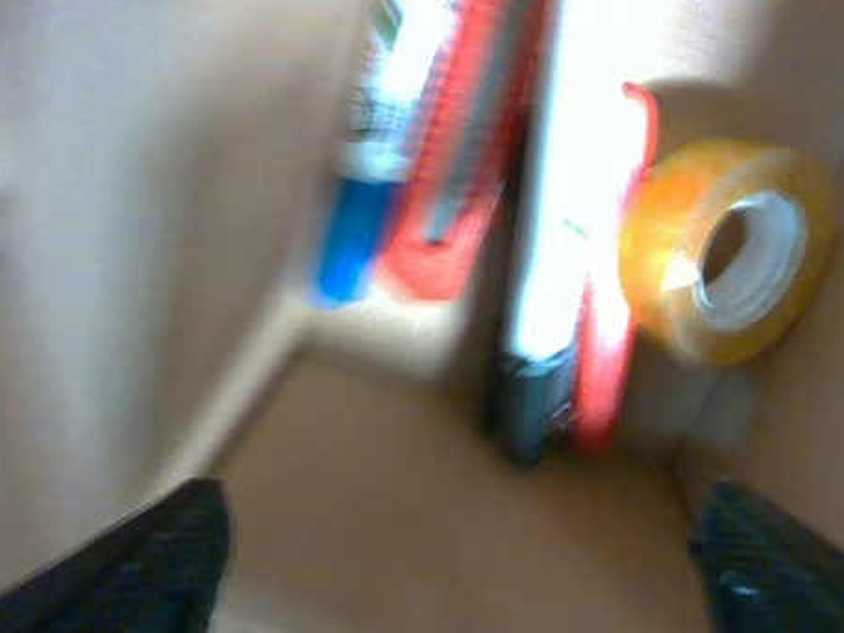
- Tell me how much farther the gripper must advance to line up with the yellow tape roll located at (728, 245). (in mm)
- around 86 mm
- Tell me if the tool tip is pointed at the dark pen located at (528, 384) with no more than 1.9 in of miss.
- yes
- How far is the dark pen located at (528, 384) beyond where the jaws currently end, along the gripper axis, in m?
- around 0.062 m
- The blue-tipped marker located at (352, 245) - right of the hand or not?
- no
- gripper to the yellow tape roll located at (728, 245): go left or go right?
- right
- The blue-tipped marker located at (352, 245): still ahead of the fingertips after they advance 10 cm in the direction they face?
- no
